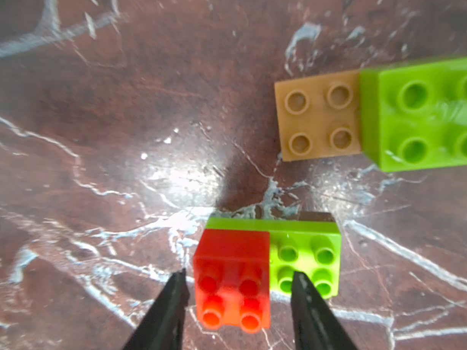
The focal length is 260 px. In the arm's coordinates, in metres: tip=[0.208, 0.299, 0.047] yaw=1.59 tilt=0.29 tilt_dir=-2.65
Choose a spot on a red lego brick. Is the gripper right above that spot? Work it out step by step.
Red lego brick: at (231, 278)
Going straight down, the gripper lands at: (241, 271)
Error right in the picture ≈ -0.004 m
Error up in the picture ≈ -0.004 m
Picture right, in the arm's axes = (cos(yaw), sin(yaw)) = (cos(1.59), sin(1.59)) = (-0.019, 1.000)
Picture up, in the arm's axes = (-sin(yaw), cos(yaw)) = (-1.000, -0.019)
Move = error right * picture right + error up * picture up = -0.004 * (-0.019, 1.000) + (-0.004) * (-1.000, -0.019) = (0.004, -0.004) m
Target = tip + move = (0.208, 0.299) + (0.004, -0.004) = (0.212, 0.295) m
Distance to move = sqrt(0.004^2 + (-0.004)^2) = 0.006 m
Lined up (within 0.02 m)? 0.006 < 0.02, so yes
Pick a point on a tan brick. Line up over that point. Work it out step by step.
Tan brick: at (317, 115)
Going straight down, the gripper lands at: (241, 271)
Error right in the picture ≈ 0.028 m
Error up in the picture ≈ 0.056 m
Picture right, in the arm's axes = (cos(yaw), sin(yaw)) = (cos(1.59), sin(1.59)) = (-0.019, 1.000)
Picture up, in the arm's axes = (-sin(yaw), cos(yaw)) = (-1.000, -0.019)
Move = error right * picture right + error up * picture up = 0.028 * (-0.019, 1.000) + 0.056 * (-1.000, -0.019) = (-0.057, 0.027) m
Target = tip + move = (0.208, 0.299) + (-0.057, 0.027) = (0.151, 0.326) m
Distance to move = sqrt((-0.057)^2 + 0.027^2) = 0.063 m
Lined up before the move (within 0.02 m)? 0.063 >= 0.02, so no
